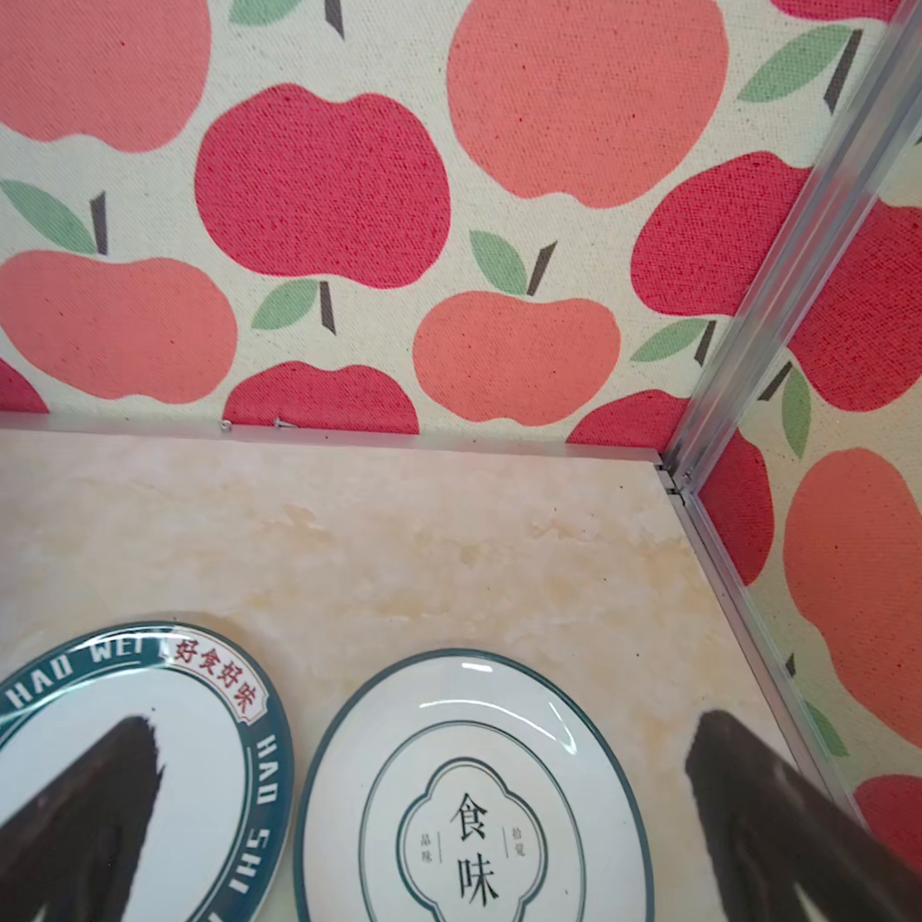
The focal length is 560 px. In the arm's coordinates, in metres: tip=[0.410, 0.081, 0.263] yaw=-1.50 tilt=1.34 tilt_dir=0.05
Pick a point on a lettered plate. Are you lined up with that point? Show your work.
Lettered plate: pixel (162, 671)
Going straight down, the gripper lands: below the picture
Error right in the picture ~ -0.130 m
Error up in the picture ~ 0.124 m
Picture right, in the arm's axes = (cos(yaw), sin(yaw)) = (cos(-1.50), sin(-1.50)) = (0.071, -0.997)
Picture up, in the arm's axes = (-sin(yaw), cos(yaw)) = (0.997, 0.071)
Move = error right * picture right + error up * picture up = -0.130 * (0.071, -0.997) + 0.124 * (0.997, 0.071) = (0.114, 0.138) m
Goal = tip + move = (0.410, 0.081) + (0.114, 0.138) = (0.524, 0.219) m
Distance to move = sqrt(0.114**2 + 0.138**2) = 0.179 m
Lined up (within 0.02 m)? 0.179 >= 0.02, so no
